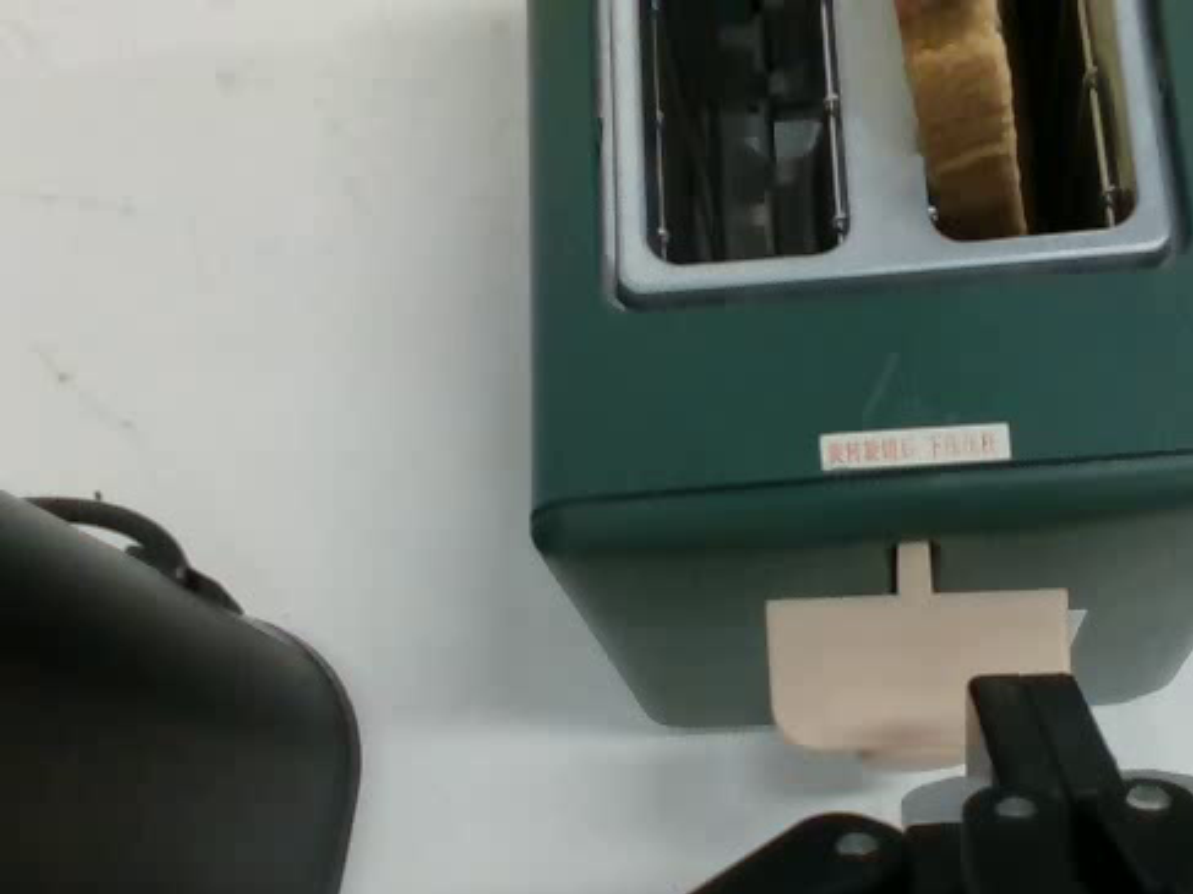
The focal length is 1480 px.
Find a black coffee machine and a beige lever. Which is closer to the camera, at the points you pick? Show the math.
Black coffee machine: at (150, 833), depth ≈ 29.4 cm
Beige lever: at (895, 674), depth ≈ 24.0 cm
Comparison: 24.0 < 29.4
Answer: beige lever
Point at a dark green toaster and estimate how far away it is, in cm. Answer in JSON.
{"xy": [910, 319], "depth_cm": 24.4}
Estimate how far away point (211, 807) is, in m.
0.316
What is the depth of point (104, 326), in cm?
43.9
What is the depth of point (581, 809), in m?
0.385
